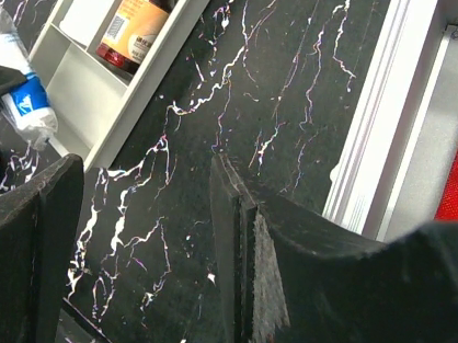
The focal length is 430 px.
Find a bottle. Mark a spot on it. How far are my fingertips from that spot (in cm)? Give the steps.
Where the fingertips would meet: pixel (146, 162), depth ≈ 14.9 cm
Bottle: pixel (145, 8), depth ≈ 34.6 cm
Forward = object depth - fingertip depth = 34.6 - 14.9 = 19.7 cm
Right of the fingertips ≈ -1.1 cm
Down from the fingertips ≈ -10.1 cm
Total distance = √(forward² + right² + down²) = √(19.7² + (-1.1)² + (-10.1)²) = 22.2 cm
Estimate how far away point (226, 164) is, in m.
0.127
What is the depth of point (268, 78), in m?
0.317
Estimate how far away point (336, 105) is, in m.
0.286
